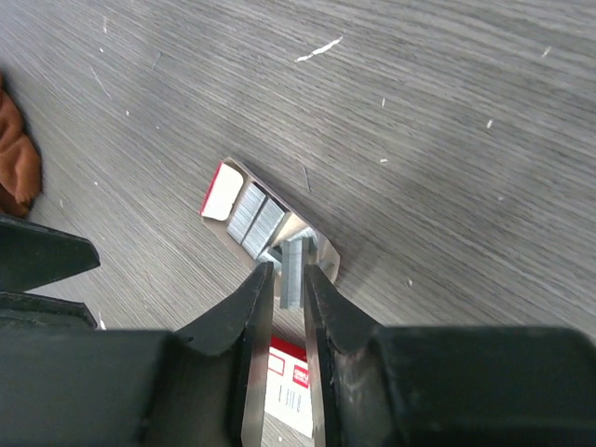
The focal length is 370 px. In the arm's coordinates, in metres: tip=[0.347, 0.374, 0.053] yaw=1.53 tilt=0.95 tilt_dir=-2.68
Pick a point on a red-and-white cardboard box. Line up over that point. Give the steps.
Red-and-white cardboard box: pixel (289, 386)
Going straight down, the gripper lands at: (327, 259)
Gap right in the picture ≈ -0.016 m
Gap up in the picture ≈ -0.065 m
Picture right, in the arm's axes = (cos(yaw), sin(yaw)) = (cos(1.53), sin(1.53)) = (0.041, 0.999)
Picture up, in the arm's axes = (-sin(yaw), cos(yaw)) = (-0.999, 0.041)
Move = gap right × picture right + gap up × picture up = -0.016 × (0.041, 0.999) + (-0.065) × (-0.999, 0.041) = (0.064, -0.019) m
Target = tip + move = (0.347, 0.374) + (0.064, -0.019) = (0.411, 0.355) m
Distance to move = √(0.064² + (-0.019)²) = 0.067 m
Lined up to begin with (within 0.02 m)? 0.067 ≥ 0.02, so no
